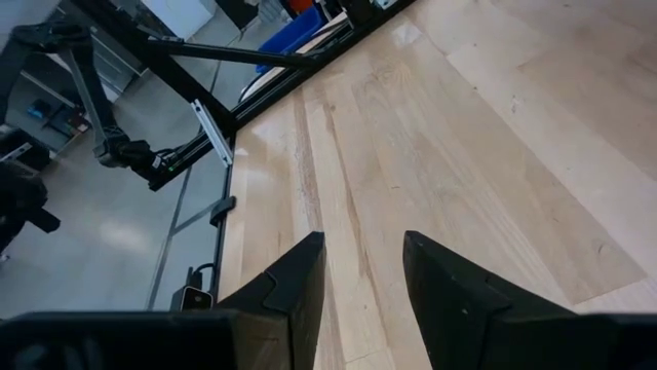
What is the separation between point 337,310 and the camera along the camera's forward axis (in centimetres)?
33.7

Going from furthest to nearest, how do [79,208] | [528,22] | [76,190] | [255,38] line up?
[76,190], [79,208], [255,38], [528,22]

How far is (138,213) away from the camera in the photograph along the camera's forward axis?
127.02 inches

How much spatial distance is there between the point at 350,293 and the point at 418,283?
262 millimetres

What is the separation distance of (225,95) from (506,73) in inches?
132.44

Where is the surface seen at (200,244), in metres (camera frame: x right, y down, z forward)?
(-0.859, 0.369, 2.200)

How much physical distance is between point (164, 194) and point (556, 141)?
3.335m

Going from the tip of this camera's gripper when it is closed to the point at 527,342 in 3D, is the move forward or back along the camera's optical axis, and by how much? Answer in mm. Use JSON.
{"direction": "back", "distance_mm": 61}

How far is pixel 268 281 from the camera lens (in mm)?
70

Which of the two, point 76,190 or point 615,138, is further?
point 76,190

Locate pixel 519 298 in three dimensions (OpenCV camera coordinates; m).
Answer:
(0.036, 0.021, 0.062)

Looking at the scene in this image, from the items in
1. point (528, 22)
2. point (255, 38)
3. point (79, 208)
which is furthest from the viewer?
point (79, 208)

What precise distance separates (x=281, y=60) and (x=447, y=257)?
2.123 feet

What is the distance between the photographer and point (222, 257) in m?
0.504

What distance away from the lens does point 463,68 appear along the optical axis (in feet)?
1.402

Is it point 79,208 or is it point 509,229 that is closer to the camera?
point 509,229

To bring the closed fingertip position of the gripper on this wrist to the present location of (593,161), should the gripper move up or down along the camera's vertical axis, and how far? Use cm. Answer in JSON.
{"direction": "up", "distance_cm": 4.0}

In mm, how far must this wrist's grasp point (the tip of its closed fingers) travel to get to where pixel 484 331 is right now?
53

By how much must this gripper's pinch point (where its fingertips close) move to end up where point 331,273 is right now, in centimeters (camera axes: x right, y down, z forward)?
(-1.0, 7.6, 25.8)

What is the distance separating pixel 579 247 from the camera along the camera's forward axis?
24.6cm

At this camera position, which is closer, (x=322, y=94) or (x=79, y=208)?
(x=322, y=94)

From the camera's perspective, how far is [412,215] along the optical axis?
1.144 feet

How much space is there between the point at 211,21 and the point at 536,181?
19.013 feet

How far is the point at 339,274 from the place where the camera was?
36.0cm

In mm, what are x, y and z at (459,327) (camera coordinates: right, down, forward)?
(27, 29, 69)

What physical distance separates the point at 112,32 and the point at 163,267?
210.9cm

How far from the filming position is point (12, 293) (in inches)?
153.75
